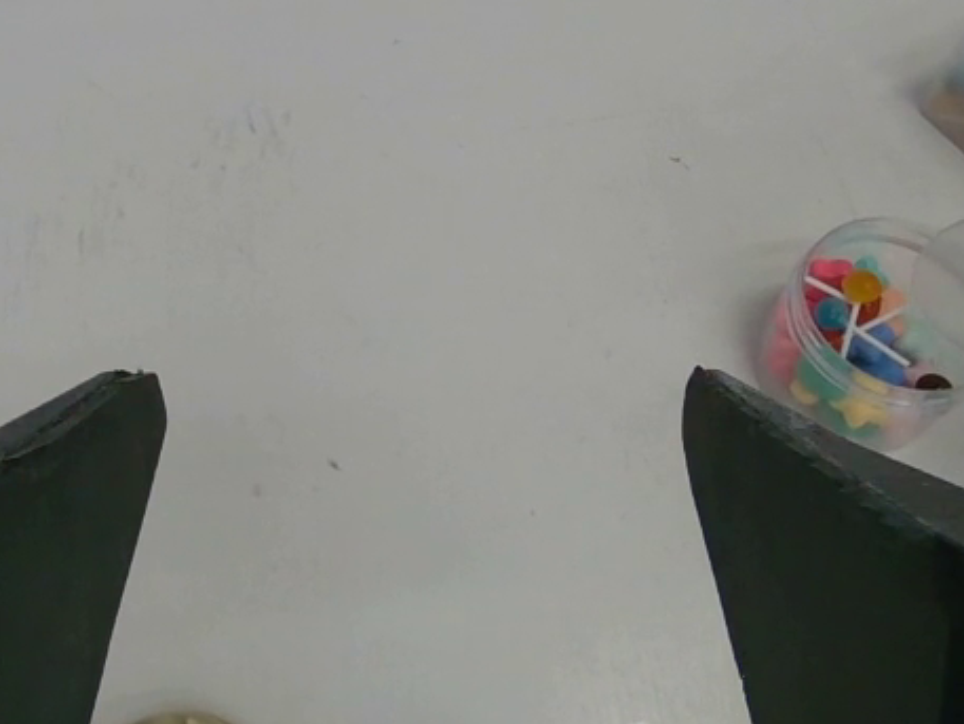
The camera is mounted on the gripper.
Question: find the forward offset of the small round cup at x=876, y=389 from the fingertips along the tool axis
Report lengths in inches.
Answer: 4.4 in.

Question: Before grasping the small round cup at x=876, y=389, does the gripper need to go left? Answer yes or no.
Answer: No.

